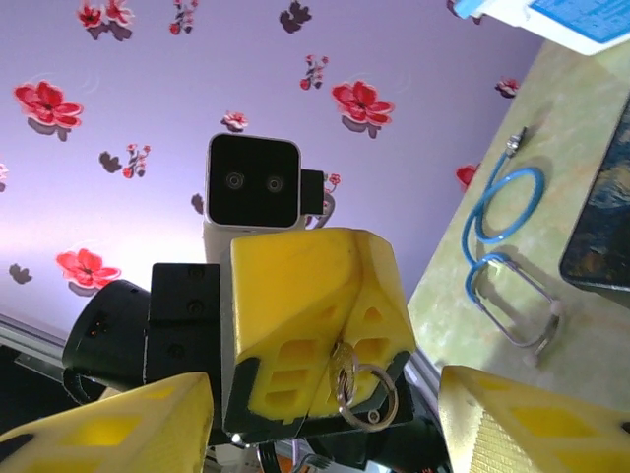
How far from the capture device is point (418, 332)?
59.0 cm

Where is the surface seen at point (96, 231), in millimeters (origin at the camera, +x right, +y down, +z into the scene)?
(-416, -11, 718)

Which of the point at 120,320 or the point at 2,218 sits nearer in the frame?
the point at 120,320

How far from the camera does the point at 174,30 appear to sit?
2.212 ft

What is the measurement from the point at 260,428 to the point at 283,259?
59mm

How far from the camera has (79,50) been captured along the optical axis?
2.204 ft

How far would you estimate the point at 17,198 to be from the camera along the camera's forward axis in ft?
2.31

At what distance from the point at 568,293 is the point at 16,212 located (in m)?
0.88

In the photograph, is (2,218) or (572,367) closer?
(572,367)

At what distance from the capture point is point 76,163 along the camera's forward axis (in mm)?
699

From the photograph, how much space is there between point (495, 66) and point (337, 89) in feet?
0.97

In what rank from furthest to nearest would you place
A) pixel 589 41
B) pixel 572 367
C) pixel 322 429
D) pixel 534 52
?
pixel 534 52, pixel 589 41, pixel 572 367, pixel 322 429

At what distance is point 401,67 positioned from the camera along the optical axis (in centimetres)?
69.7

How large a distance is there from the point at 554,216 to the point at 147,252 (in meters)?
0.66

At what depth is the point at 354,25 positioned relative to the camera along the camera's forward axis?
0.69 meters

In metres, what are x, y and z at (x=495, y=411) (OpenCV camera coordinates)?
(0.032, 0.031, 0.068)

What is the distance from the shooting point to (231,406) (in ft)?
0.34
